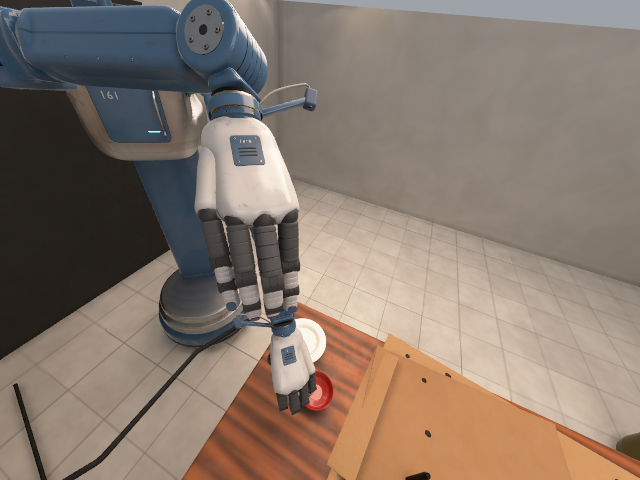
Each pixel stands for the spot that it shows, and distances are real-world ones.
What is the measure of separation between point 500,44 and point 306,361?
2861 mm

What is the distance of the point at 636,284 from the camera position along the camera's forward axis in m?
2.475

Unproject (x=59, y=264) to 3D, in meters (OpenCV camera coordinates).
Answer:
(-1.648, 0.155, 1.444)

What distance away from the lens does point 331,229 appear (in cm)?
267.8

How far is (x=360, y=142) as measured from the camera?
2.856 metres

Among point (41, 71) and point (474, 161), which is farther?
point (474, 161)

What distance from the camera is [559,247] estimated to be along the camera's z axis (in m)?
2.585

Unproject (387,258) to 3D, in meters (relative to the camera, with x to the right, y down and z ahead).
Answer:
(0.708, 0.194, 2.394)

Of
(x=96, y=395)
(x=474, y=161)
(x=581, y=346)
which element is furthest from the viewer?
(x=474, y=161)

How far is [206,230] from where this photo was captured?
0.787 feet

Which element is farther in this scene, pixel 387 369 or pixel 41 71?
pixel 387 369

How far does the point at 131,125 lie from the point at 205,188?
31.05 inches

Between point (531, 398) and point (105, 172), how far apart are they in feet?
10.370

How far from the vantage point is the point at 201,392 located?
1.328m

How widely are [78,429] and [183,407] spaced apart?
478 mm

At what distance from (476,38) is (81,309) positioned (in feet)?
12.488

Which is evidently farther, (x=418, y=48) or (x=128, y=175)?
(x=418, y=48)

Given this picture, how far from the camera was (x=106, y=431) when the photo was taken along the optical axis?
3.803 ft

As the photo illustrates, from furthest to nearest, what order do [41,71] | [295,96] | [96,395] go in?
[295,96] > [96,395] > [41,71]

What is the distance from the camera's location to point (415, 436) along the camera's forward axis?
0.672 meters

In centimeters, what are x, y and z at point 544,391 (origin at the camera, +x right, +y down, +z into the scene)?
(151.2, 102.1, 153.7)

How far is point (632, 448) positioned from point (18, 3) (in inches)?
147.86

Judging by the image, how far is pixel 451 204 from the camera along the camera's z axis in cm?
281.3
